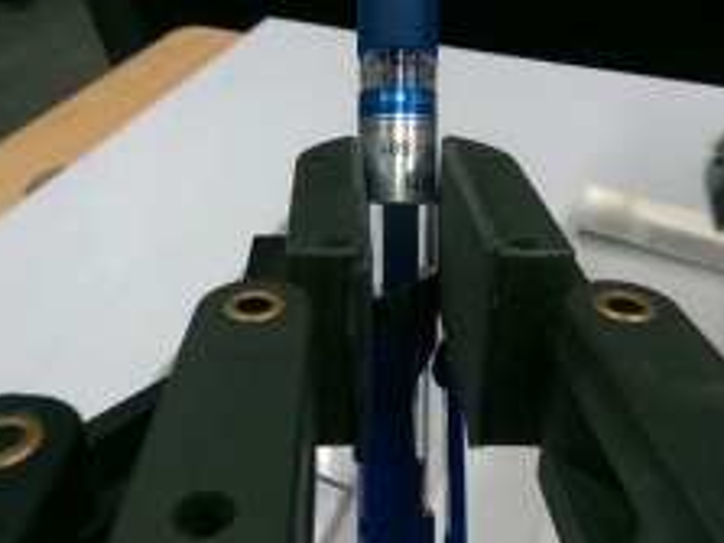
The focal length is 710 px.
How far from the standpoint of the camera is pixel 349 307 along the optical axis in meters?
0.080

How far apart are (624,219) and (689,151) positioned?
4.28 inches

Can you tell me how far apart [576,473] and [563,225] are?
323 millimetres

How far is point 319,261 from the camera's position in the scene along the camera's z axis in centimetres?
7.8

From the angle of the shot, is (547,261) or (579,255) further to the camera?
(579,255)

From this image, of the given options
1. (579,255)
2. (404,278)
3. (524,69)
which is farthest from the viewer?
(524,69)

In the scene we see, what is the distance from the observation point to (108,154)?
18.21 inches

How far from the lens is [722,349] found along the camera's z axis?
0.319m

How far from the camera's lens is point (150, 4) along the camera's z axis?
1.378 metres

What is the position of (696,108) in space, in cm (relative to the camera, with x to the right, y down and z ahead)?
(22.3, -10.8, 46.6)

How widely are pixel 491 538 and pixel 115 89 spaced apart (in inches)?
18.37

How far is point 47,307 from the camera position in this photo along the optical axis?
357mm

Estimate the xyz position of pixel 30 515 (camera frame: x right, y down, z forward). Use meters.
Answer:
(-0.024, 0.018, 0.052)

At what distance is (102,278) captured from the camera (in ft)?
1.221

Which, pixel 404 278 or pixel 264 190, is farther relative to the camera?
pixel 264 190

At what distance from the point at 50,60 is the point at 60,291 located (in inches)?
81.59

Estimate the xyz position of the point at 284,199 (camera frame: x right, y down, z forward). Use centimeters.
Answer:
(-4.6, -4.3, 41.5)

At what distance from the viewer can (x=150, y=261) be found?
0.379 metres

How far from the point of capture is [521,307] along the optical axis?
8.2 centimetres

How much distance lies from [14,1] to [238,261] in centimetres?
257.6

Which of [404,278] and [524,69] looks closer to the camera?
[404,278]

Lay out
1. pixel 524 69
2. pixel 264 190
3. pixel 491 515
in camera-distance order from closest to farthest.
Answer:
pixel 491 515
pixel 264 190
pixel 524 69

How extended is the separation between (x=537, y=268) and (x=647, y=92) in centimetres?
45.9
